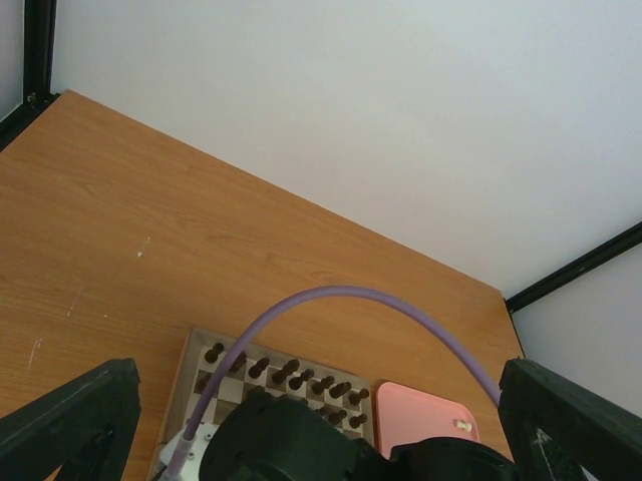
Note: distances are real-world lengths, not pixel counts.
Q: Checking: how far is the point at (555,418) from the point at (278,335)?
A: About 21.8 inches
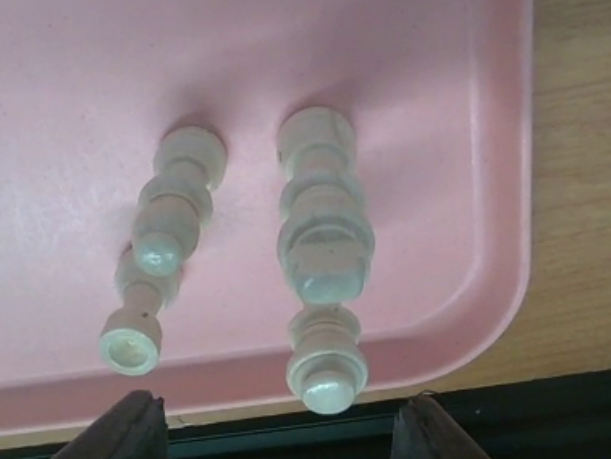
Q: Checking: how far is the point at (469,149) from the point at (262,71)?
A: About 2.0 inches
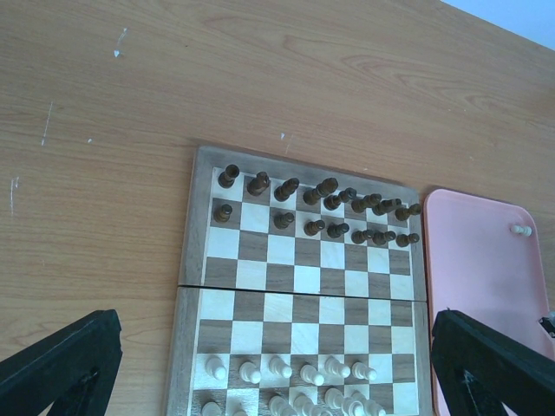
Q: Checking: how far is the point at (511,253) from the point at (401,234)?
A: About 9.0 inches
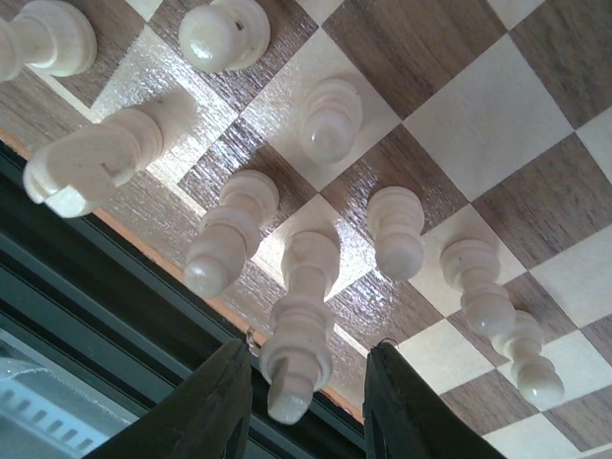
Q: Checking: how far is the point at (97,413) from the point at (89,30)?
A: About 8.2 inches
